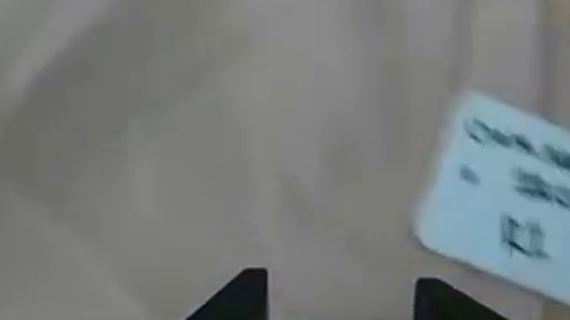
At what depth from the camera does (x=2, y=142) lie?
123 mm

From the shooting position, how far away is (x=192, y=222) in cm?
12.4

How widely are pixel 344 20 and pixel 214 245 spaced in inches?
2.11

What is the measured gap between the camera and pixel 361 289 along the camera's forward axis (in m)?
0.125

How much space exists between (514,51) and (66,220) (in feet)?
0.327

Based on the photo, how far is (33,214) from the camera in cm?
12.3

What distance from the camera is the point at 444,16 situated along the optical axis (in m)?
0.135

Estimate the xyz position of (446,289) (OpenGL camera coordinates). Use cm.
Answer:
(2.5, -2.0, -9.6)

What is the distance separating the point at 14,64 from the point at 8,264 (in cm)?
3.9

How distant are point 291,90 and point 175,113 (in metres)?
0.024

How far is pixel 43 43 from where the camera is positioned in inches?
4.92

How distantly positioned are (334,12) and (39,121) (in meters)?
0.063

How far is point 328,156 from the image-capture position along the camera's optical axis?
12.7 centimetres

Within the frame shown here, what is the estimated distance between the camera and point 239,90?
12.8 centimetres

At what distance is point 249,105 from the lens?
0.128m

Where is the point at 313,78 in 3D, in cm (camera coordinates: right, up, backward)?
(0.6, 1.6, -12.9)

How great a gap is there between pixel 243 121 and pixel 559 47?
71 millimetres

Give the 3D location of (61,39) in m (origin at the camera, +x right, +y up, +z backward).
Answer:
(-0.044, 0.024, -0.125)
